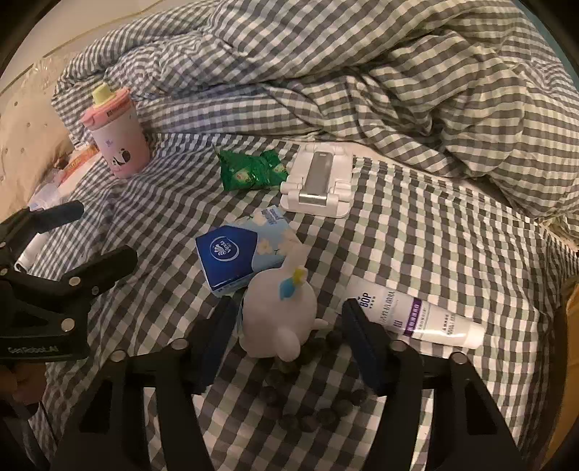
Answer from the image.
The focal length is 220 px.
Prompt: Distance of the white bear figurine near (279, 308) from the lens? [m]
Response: Its depth is about 0.096m.

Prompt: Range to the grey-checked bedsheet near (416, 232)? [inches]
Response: About 7.0in from the camera.

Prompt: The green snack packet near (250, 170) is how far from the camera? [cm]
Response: Maybe 20.5cm.

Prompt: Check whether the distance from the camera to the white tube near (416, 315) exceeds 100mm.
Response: yes

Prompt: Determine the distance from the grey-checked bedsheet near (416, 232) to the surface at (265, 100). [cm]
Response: roughly 24.3cm

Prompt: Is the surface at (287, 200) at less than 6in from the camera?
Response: no

